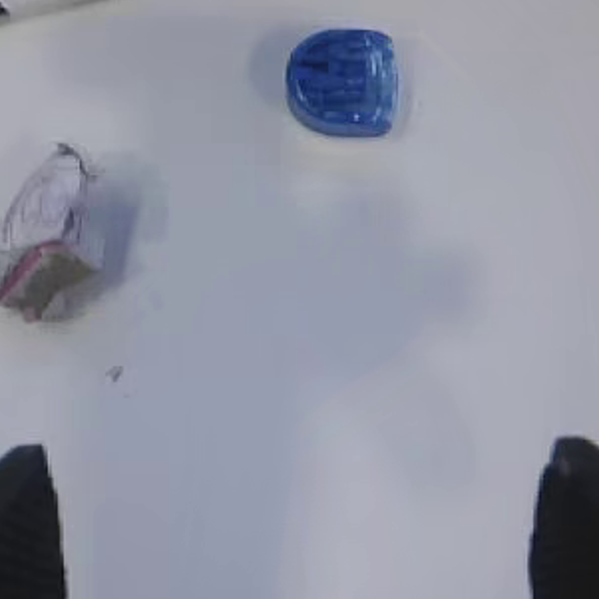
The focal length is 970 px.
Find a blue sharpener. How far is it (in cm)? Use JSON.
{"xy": [347, 82], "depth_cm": 34.4}
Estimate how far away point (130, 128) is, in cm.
36.1
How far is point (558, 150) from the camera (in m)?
0.358
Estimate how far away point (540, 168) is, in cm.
35.7
